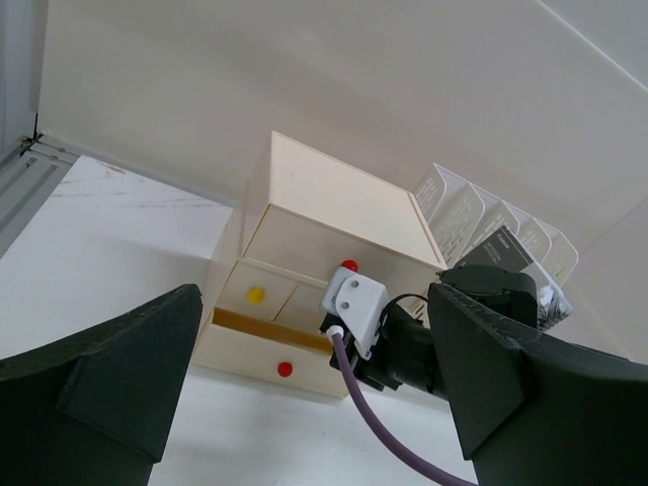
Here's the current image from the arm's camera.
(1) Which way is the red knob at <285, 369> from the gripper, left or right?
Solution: Left.
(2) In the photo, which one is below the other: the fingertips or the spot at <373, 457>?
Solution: The spot at <373, 457>.
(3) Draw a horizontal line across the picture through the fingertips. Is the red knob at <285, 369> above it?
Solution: No.
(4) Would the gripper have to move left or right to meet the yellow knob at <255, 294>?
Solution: Left.
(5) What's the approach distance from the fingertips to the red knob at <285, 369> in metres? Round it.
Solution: 0.11 metres.
